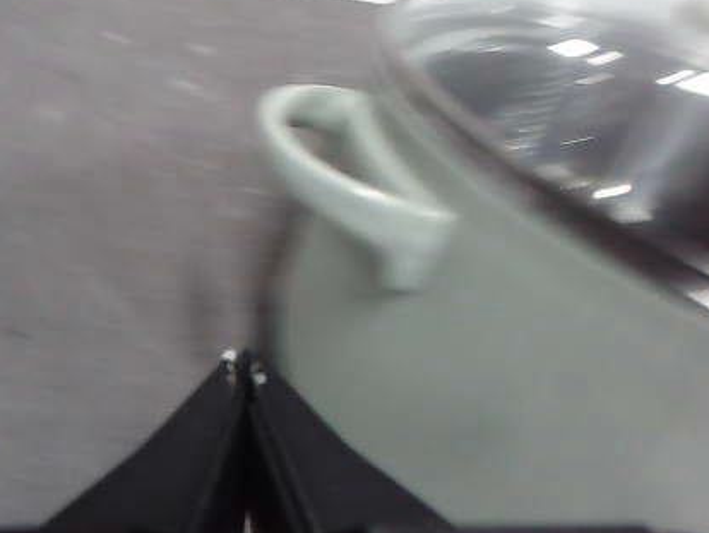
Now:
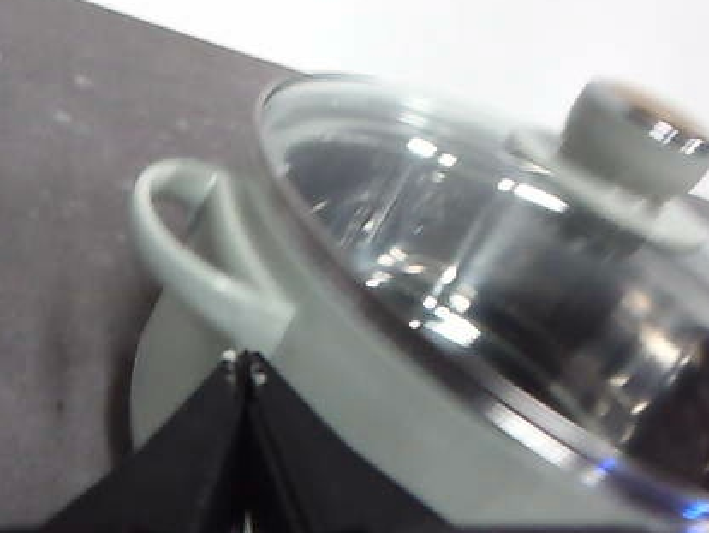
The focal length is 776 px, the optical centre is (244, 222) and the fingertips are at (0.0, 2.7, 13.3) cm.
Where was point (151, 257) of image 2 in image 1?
[288, 176]
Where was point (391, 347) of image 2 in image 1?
[569, 236]
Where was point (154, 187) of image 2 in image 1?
[284, 111]
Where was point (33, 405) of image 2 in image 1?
[180, 353]
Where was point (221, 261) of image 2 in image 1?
[363, 179]
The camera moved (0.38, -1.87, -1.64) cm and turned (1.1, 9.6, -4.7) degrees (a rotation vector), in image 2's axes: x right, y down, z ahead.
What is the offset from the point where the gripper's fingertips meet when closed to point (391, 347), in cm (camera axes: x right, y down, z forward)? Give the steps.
Match in image 1: (569, 236)
Lens distortion: small
With the camera's turn undone = (569, 236) rotated by (-1.1, -9.6, 4.7) degrees = (423, 270)
Parallax in y = 270 - 347 = -77 px
Pixels from centre = 270 - 222 = 48 px
Depth = (focal length * move down - pixels from centre * move ahead) / parallax = (776 * (-1.87) - 48 * (-1.64)) / (-77) = (-1451.12 - (-78.72)) / (-77) = -1372.4 / (-77) = 17.8 cm
Right of the camera = (x - centre x) * depth / focal length = (391 - 244) * 17.8 / 776 = 3.4 cm
Down from the camera = (y - centre y) * depth / focal length = (347 - 222) * 17.8 / 776 = 2.9 cm
From the fingertips = (right, down, depth) - fingertips = (3.4, 2.9, 17.8) - (0.0, 2.7, 13.3) = (3.4, 0.2, 4.5) cm
Between the fingers? no
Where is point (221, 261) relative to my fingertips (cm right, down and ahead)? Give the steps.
Match in image 1: (363, 179)
Lens distortion: small
With the camera's turn undone = (363, 179) rotated by (-1.1, -9.6, 4.7) degrees = (235, 199)
Parallax in y = 199 - 261 = -62 px
Pixels from centre = 199 - 222 = -23 px
Depth = (focal length * move down - pixels from centre * move ahead) / parallax = (776 * (-1.87) - (-23) * (-1.64)) / (-62) = (-1451.12 - 37.72) / (-62) = -1488.84 / (-62) = 24.0 cm
Right of the camera = (x - centre x) * depth / focal length = (221 - 244) * 24.0 / 776 = -0.7 cm
Down from the camera = (y - centre y) * depth / focal length = (261 - 222) * 24.0 / 776 = 1.2 cm
From the fingertips = (right, down, depth) - fingertips = (-0.7, 1.2, 24.0) - (0.0, 2.7, 13.3) = (-0.7, -1.5, 10.7) cm
Between the fingers? no
